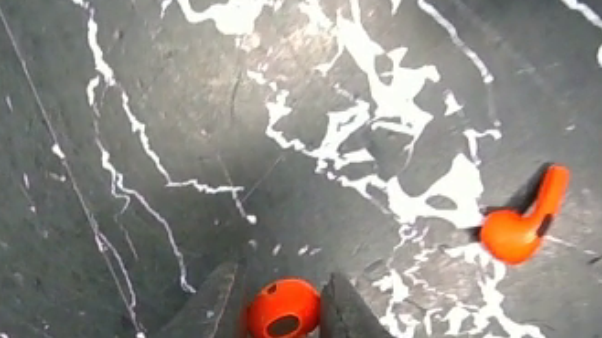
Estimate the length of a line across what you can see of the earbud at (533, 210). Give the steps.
Real span ≈ 3.3 cm
Endpoints: (491, 253), (570, 174)
Span in the image = sqrt((570 - 491)^2 + (253 - 174)^2) = 112 px
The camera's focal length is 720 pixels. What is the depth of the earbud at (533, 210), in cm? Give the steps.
Depth = focal length * real span / span in the image = 720 * 3.3 / 112 = 21.2 cm
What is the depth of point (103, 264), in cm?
21.0
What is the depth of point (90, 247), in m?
0.209
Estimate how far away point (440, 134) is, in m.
0.211
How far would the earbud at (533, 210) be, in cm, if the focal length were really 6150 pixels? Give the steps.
Depth = focal length * real span / span in the image = 6150 * 3.3 / 112 = 181.2 cm
